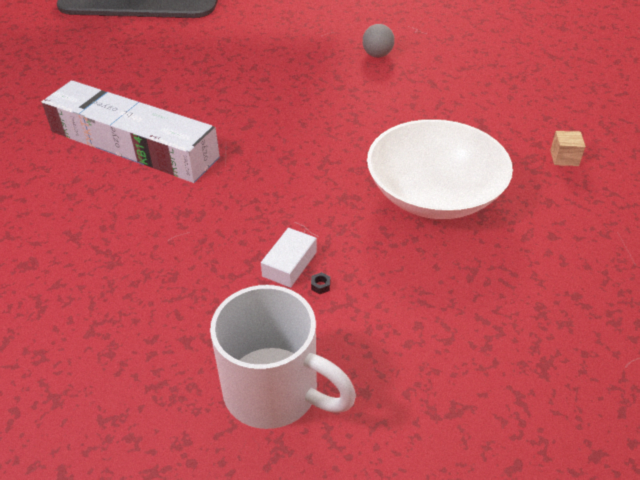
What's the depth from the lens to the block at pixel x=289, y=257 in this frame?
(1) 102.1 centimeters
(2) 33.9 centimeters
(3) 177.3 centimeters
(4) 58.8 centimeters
4
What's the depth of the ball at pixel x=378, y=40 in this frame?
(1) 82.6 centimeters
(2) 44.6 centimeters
1
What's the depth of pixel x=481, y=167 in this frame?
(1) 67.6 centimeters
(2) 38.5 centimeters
1
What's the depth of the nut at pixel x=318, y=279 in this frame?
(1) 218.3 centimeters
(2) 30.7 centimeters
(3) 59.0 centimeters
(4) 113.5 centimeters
3
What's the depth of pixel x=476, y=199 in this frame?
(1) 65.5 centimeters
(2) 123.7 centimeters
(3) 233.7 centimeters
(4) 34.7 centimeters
1
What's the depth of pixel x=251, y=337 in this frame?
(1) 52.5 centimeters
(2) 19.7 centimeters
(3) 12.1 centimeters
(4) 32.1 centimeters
1
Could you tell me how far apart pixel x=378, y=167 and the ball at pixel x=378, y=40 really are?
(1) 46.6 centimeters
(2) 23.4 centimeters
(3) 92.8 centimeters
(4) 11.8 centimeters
2
